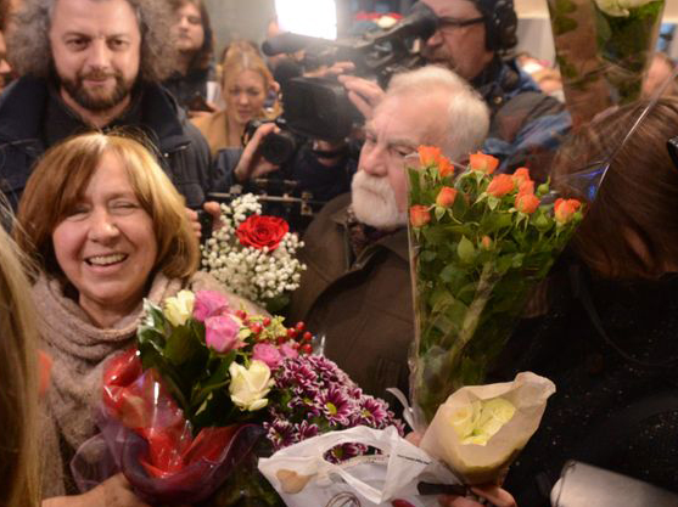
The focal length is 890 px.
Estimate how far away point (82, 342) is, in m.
1.500
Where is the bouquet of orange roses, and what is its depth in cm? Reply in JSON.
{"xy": [474, 265], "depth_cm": 103.2}
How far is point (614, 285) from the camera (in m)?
1.205
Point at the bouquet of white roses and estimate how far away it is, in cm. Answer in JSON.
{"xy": [600, 18], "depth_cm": 147.6}
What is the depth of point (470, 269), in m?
1.037
